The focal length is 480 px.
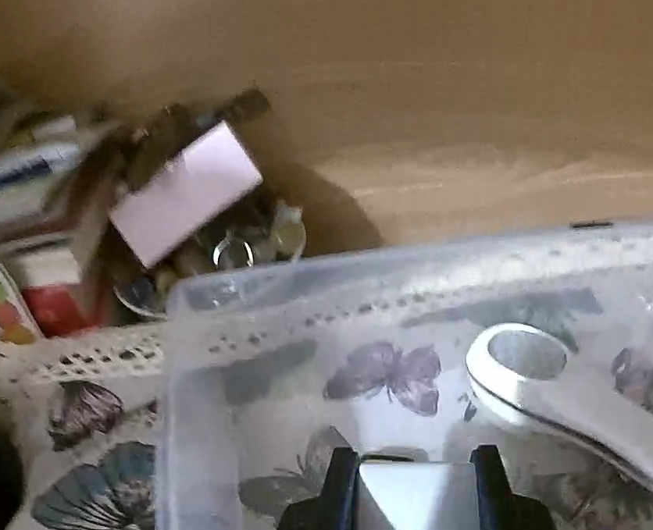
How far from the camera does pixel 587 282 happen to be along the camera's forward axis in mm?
265

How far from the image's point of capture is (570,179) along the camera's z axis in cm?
32.9

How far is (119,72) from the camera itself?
24.0cm

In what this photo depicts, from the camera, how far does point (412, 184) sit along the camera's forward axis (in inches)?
12.35

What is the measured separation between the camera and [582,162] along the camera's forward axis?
321 millimetres

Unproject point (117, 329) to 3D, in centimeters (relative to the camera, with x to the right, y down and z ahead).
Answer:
(-9.7, 2.5, 20.4)

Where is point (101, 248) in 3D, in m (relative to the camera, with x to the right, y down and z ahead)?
(-0.108, -0.011, 0.212)

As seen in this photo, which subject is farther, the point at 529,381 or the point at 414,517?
the point at 529,381

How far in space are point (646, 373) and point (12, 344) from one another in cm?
31.4

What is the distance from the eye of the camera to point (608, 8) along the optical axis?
0.820 ft

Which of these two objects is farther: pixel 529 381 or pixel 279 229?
pixel 279 229

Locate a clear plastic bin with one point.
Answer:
(418, 274)

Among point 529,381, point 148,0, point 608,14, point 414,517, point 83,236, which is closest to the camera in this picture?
point 414,517

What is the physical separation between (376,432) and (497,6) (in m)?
0.250

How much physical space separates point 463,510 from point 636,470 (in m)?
0.112

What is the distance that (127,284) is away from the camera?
0.221 m

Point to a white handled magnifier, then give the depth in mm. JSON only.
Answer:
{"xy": [574, 414], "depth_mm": 161}

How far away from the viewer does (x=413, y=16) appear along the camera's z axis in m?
0.249

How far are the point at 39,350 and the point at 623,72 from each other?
1.288 ft
